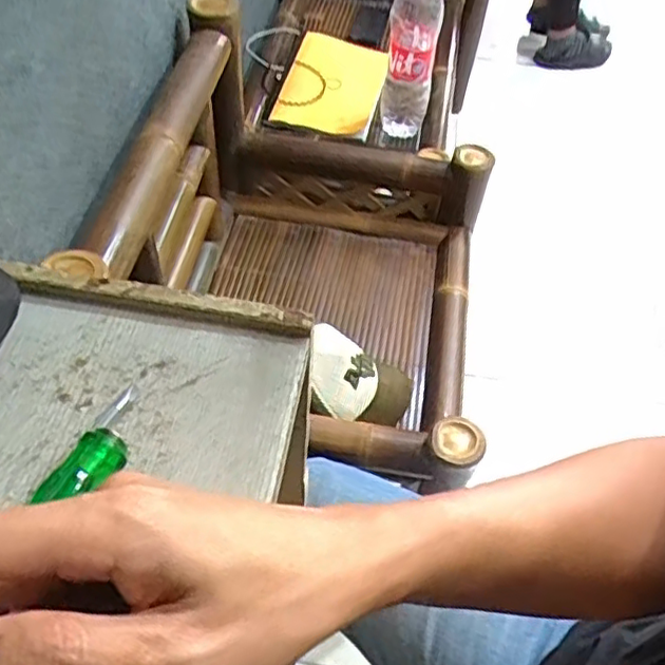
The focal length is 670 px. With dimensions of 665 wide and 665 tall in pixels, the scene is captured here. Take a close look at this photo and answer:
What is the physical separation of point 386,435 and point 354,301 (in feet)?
0.98

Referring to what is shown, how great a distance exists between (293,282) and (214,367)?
0.73m

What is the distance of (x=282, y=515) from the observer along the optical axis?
239mm

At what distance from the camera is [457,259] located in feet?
3.52

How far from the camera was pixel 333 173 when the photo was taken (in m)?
1.08

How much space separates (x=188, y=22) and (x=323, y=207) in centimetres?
36.6

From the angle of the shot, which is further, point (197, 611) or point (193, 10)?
point (193, 10)

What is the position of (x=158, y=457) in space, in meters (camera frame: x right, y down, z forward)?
(-0.078, 0.056, 0.303)

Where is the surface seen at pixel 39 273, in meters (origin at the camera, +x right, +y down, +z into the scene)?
(-0.150, -0.030, 0.345)

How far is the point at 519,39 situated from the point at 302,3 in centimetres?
54.3

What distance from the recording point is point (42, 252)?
674 mm

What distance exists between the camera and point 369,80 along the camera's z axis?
1131mm

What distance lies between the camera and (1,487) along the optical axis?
0.29 meters

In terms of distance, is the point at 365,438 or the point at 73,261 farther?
the point at 365,438

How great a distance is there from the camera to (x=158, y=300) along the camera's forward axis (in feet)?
1.12

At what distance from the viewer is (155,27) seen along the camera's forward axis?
0.83 meters

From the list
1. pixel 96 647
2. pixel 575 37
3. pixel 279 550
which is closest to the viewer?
pixel 96 647

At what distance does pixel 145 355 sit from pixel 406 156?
77.9 cm

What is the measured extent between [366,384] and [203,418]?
598 mm

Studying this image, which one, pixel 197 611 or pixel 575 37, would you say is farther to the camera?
pixel 575 37

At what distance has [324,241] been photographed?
1.10 meters

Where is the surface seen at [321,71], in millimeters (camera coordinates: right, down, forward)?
(-19, -447, 1150)

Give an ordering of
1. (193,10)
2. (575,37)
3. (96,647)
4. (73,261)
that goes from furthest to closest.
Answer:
(575,37), (193,10), (73,261), (96,647)
